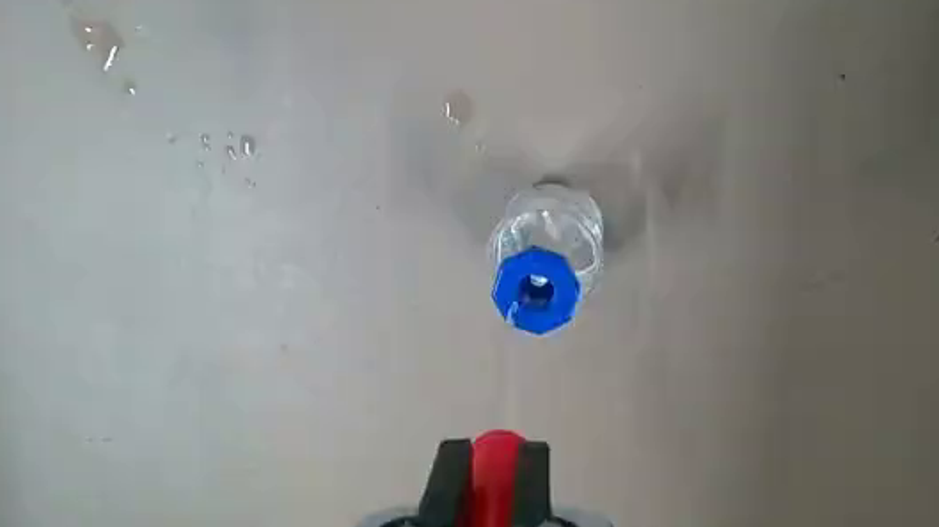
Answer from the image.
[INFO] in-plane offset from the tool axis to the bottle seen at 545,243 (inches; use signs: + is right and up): [0.5, 1.3]
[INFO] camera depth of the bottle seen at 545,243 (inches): 11.6
